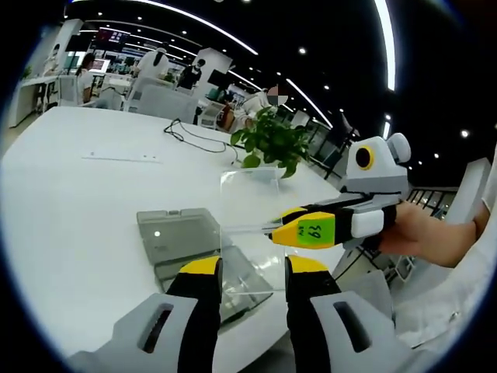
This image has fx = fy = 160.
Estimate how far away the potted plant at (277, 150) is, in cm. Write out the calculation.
Actual span ≈ 27.8 cm
Edge pixels: (242, 129), (298, 162)
Span in pixels = √((298 - 242)² + (162 - 129)²) = 65 px
Distance = focal length × actual span / span in pixels = 160 × 27.8 / 65 = 68.4 cm
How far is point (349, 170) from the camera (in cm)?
17.8
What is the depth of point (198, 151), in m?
0.70
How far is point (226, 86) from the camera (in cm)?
332.9
